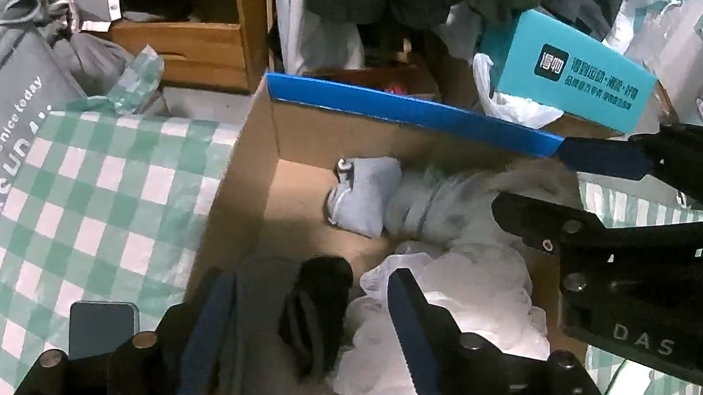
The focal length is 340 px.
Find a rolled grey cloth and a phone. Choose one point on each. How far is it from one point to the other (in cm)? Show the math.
Rolled grey cloth: pixel (363, 194), depth ~ 25.1 cm
Phone: pixel (101, 328), depth ~ 24.9 cm
Offset in the image plane ~ 26.1 cm
Depth offset = 25.1 - 24.9 = 0.2 cm
Straight-line distance = sqrt(offset in the image plane**2 + depth offset**2) = sqrt(26.1**2 + 0.2**2) = 26.1 cm
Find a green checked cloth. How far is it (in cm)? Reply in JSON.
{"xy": [98, 201], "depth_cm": 30.2}
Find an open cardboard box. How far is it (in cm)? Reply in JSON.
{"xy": [296, 145], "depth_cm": 28.4}
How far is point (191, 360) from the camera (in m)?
0.074
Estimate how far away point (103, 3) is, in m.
0.612
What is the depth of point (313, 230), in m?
0.286
